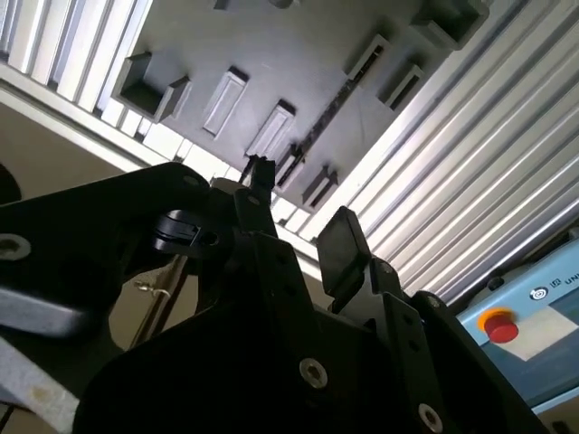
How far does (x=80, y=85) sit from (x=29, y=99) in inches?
2.08

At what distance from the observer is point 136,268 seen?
0.09 m

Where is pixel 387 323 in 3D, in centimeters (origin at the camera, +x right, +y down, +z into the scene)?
(2.4, 2.6, 8.7)

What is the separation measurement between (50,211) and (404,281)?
14.93 inches

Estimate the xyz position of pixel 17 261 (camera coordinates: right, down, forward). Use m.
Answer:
(-0.047, 0.008, 0.061)

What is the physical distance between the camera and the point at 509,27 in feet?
0.89

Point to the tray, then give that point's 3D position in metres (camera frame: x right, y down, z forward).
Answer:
(272, 46), at (-0.012, -0.132, 0.276)

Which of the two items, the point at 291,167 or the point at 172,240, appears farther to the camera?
the point at 291,167

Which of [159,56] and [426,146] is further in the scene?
[426,146]

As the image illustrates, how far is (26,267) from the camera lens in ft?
0.20

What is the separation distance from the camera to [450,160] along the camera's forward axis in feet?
1.07

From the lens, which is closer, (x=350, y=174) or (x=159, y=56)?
(x=159, y=56)

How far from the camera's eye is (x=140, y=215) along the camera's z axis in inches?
3.34

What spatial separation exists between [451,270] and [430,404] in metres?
0.35

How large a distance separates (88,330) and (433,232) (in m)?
0.35

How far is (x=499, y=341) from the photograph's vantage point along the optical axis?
355 mm

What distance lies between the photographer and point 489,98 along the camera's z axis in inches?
11.71

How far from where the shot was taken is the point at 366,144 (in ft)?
1.04

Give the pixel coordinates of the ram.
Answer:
[327,108]
